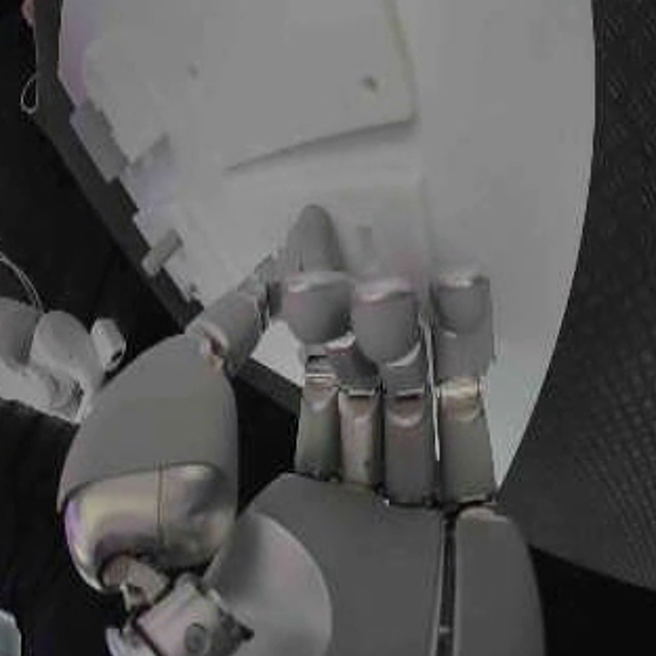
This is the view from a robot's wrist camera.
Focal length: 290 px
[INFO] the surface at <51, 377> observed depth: 22.8 cm
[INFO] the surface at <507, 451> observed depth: 16.6 cm
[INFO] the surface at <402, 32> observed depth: 6.3 cm
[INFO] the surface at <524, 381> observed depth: 12.2 cm
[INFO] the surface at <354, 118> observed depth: 8.1 cm
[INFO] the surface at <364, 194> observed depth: 10.0 cm
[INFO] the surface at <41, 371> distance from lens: 21.6 cm
